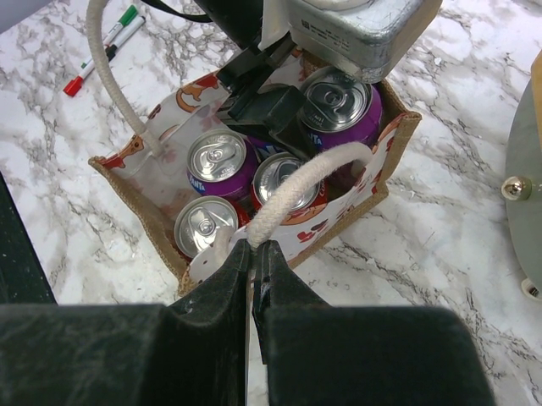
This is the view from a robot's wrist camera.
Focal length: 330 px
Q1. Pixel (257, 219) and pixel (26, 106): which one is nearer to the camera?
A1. Pixel (257, 219)

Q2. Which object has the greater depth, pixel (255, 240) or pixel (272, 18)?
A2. Pixel (272, 18)

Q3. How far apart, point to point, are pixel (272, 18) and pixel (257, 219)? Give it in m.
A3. 0.099 m

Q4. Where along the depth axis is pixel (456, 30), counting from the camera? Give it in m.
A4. 0.442 m

